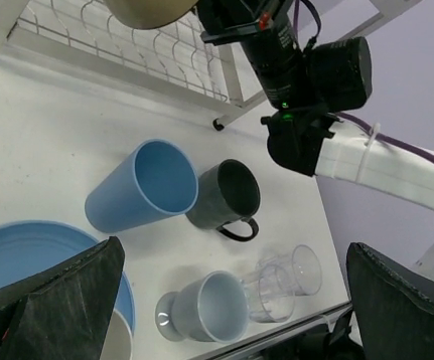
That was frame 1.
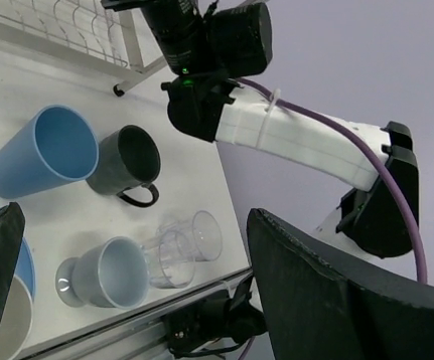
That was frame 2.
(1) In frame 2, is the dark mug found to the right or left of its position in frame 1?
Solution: left
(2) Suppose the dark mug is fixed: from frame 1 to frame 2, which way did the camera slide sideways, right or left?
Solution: right
